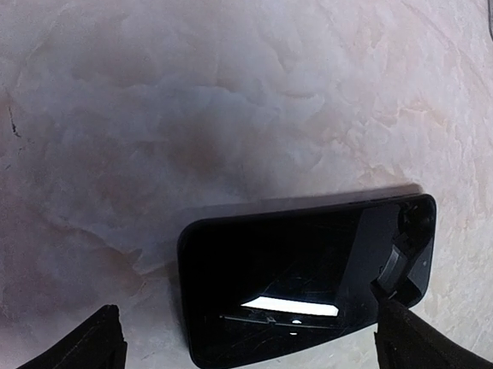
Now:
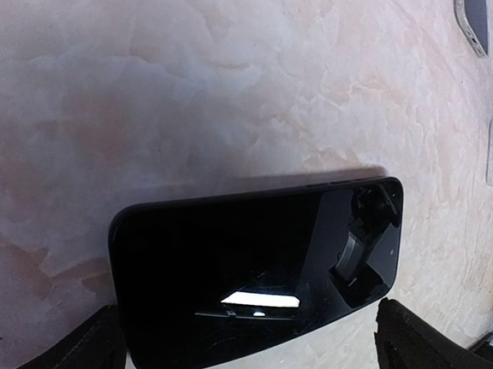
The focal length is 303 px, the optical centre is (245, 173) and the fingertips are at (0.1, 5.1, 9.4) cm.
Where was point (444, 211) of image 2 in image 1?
[480, 221]
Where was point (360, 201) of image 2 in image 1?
[407, 216]
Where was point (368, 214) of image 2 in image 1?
[413, 229]
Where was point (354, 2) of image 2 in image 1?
[400, 31]
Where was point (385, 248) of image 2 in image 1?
[421, 260]
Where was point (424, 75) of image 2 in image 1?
[463, 95]
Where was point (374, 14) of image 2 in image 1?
[417, 40]
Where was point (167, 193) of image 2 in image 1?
[246, 207]
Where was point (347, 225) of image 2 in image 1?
[391, 239]
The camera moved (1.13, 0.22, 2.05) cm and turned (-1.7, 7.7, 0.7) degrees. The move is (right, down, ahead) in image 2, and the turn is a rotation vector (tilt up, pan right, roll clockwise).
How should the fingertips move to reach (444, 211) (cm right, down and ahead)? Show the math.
Match in image 1: (480, 221)
Lens distortion: too large to triangulate
Depth by eye ≈ 20.3 cm
Right of the camera ≈ 15.7 cm
Down from the camera ≈ 2.9 cm
Offset = (right, down, depth) - fingertips = (15.7, 2.9, 20.3) - (0.1, 5.1, 9.4) = (15.6, -2.2, 10.9) cm
Between the fingers? no
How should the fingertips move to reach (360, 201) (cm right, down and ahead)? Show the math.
Match in image 1: (407, 216)
Lens distortion: too large to triangulate
Depth by eye ≈ 13.7 cm
Right of the camera ≈ 5.5 cm
Down from the camera ≈ 1.3 cm
Offset = (right, down, depth) - fingertips = (5.5, 1.3, 13.7) - (0.1, 5.1, 9.4) = (5.4, -3.8, 4.3) cm
Between the fingers? no
